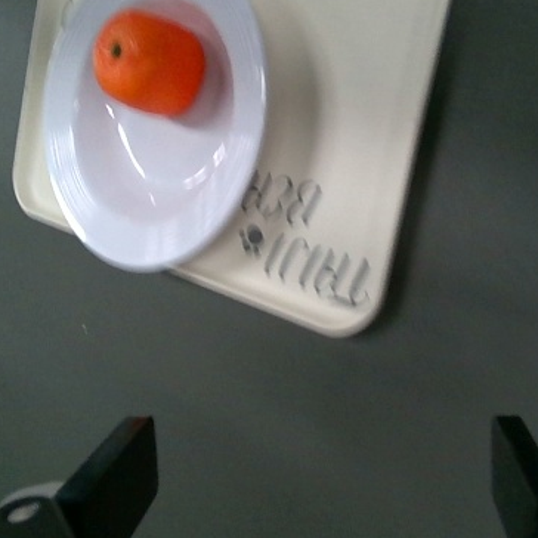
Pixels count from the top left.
Prompt: Width of the orange please. Report lengths in inches. Just the number.
Response: 2.9

